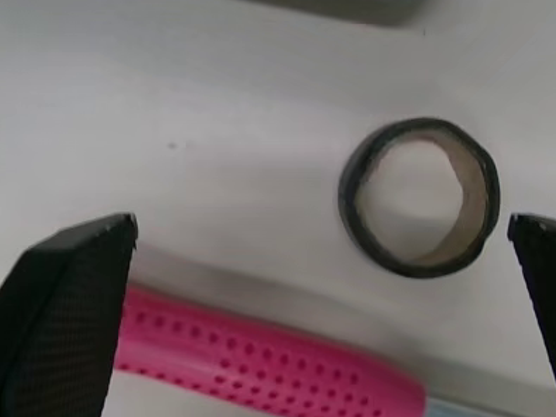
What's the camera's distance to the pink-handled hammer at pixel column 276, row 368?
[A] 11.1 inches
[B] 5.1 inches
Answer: [B] 5.1 inches
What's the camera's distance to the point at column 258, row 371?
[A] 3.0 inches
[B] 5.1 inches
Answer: [B] 5.1 inches
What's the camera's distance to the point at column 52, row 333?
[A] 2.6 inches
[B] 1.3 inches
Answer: [A] 2.6 inches
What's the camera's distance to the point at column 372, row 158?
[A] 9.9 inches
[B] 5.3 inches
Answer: [B] 5.3 inches
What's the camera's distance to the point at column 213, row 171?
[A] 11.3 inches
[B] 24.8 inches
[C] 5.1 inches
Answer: [C] 5.1 inches
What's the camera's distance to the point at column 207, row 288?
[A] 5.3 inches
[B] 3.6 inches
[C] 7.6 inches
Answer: [A] 5.3 inches
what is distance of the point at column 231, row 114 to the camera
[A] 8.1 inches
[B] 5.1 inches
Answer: [B] 5.1 inches
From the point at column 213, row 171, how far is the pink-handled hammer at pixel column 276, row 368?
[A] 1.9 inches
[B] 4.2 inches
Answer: [A] 1.9 inches
